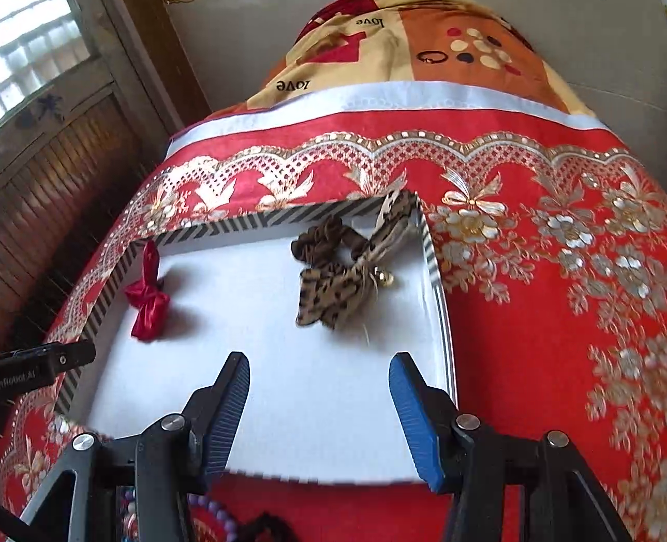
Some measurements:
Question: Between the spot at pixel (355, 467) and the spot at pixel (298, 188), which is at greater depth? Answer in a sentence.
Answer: My answer is the spot at pixel (298, 188).

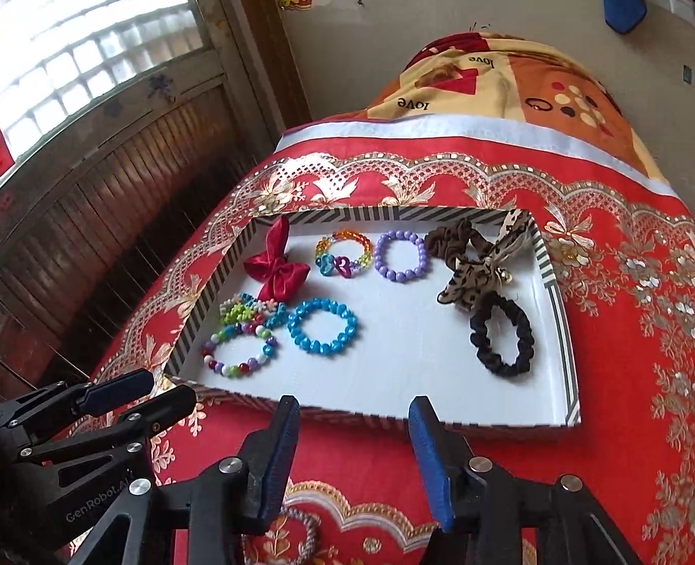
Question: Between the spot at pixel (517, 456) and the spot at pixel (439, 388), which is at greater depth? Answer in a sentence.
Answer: My answer is the spot at pixel (439, 388).

